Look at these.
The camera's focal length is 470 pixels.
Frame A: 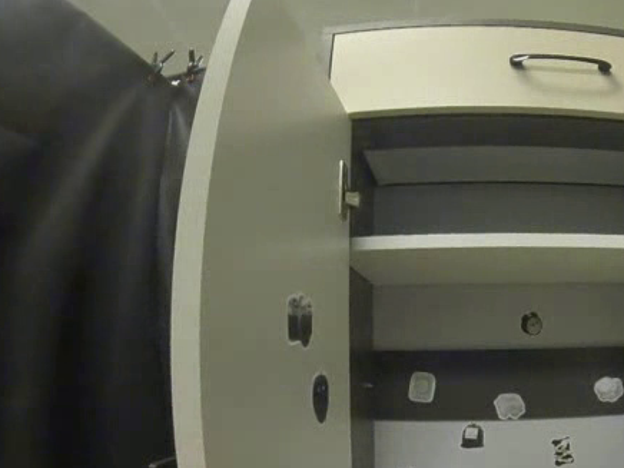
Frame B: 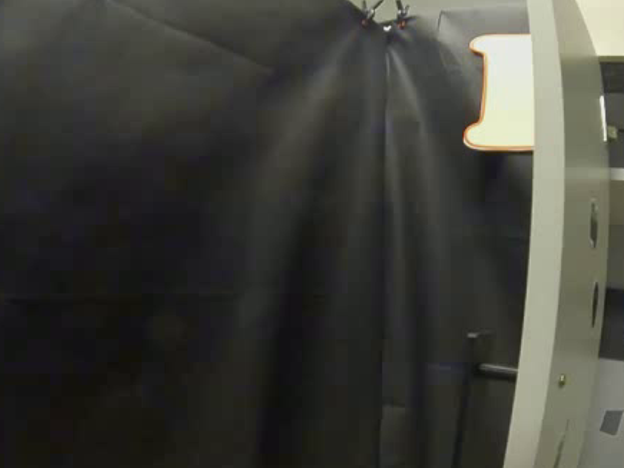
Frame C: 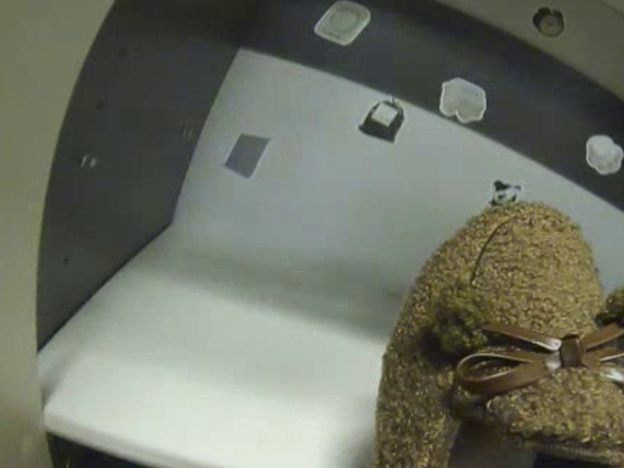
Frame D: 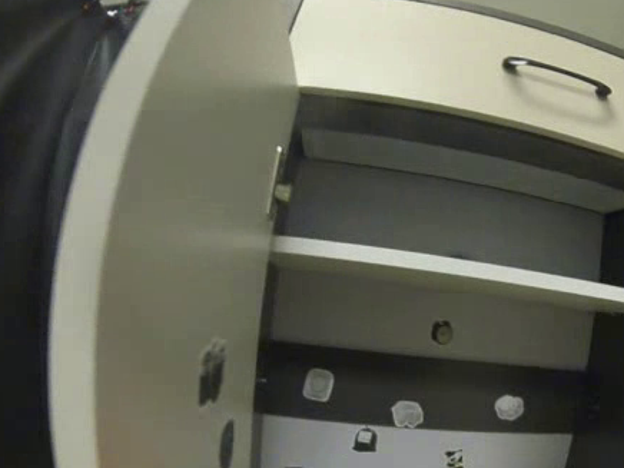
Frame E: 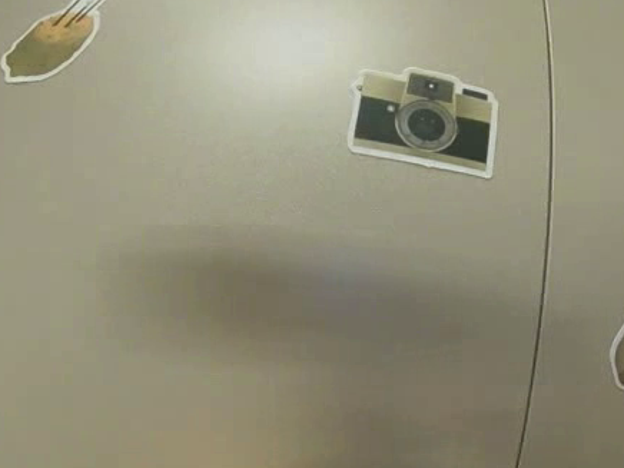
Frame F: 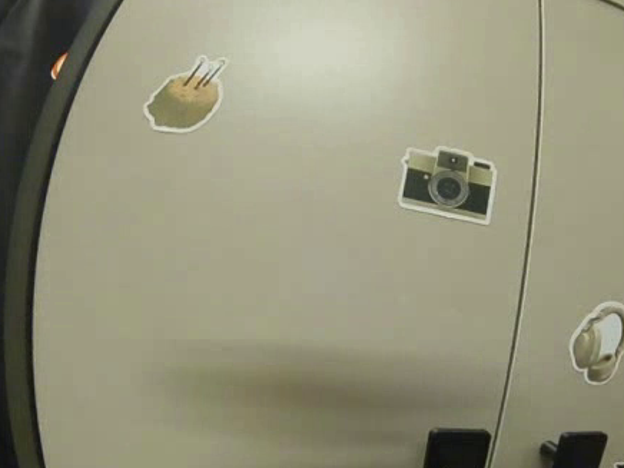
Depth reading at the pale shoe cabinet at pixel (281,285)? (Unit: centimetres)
21.5 cm
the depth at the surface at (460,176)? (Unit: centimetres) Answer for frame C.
29.8 cm
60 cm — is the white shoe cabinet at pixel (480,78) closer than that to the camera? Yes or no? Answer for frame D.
Yes
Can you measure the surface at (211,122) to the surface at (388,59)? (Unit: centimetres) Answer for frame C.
12.1 cm
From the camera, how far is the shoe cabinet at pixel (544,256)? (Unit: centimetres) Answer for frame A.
41.5 cm
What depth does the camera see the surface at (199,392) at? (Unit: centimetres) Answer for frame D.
19.3 cm
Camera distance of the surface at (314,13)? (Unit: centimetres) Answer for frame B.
80.2 cm
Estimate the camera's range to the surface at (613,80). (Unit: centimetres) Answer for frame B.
43.9 cm
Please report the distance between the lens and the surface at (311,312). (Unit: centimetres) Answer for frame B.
71.4 cm
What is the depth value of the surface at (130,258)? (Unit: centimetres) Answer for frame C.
27.6 cm
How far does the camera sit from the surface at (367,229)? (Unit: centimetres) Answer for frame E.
13.6 cm
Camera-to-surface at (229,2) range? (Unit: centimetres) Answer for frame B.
61.3 cm
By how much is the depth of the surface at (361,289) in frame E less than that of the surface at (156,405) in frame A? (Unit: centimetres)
62.6 cm
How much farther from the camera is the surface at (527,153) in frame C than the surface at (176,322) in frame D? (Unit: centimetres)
12.5 cm
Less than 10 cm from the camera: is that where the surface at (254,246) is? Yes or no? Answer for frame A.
No
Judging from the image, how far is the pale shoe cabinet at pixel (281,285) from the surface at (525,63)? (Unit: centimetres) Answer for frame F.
19.4 cm
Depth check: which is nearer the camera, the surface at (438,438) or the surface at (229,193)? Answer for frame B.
The surface at (229,193)
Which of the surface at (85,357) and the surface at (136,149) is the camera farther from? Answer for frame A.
The surface at (136,149)
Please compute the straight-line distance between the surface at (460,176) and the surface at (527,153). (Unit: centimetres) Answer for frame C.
5.2 cm
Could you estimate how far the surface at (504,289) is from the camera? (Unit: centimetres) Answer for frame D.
39.2 cm
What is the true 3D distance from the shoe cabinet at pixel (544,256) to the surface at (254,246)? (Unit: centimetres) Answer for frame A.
31.3 cm
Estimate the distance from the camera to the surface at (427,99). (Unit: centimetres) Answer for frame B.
96.4 cm
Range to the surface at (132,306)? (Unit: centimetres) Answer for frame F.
21.3 cm
